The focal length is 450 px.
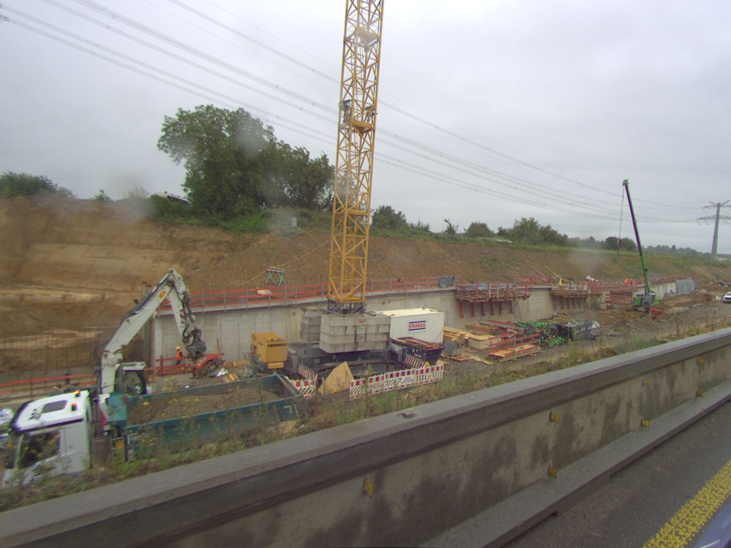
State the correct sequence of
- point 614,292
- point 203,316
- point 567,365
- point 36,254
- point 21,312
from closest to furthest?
point 567,365 → point 203,316 → point 21,312 → point 36,254 → point 614,292

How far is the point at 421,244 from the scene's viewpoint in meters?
59.1

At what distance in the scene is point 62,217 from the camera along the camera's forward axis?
171ft

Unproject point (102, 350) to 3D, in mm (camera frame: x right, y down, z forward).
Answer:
(-10048, 2840, 17898)

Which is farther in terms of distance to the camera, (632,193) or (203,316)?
(632,193)

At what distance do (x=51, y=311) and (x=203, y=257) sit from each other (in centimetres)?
1365

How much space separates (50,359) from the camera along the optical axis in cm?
3297

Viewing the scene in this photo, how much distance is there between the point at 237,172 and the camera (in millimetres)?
54256

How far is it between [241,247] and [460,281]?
83.1ft

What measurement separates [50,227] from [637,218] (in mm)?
70009

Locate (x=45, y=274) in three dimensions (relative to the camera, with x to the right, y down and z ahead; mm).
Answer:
(-32070, 1, 47244)

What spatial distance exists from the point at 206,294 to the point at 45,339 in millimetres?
12243

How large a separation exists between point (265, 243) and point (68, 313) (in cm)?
1817

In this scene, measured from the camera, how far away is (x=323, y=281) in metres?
43.0

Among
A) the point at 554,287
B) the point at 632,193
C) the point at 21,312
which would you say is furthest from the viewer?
the point at 554,287

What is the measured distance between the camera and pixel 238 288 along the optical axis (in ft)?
112

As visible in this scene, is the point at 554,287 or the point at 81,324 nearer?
the point at 81,324

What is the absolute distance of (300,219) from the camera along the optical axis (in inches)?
2054

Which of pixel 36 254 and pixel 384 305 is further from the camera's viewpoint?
pixel 36 254

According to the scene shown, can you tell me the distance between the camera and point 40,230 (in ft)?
167

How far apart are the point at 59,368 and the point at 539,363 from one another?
110 ft

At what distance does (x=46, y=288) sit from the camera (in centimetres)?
4480

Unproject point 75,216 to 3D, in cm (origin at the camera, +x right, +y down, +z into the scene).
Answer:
(-3252, -623, 5250)
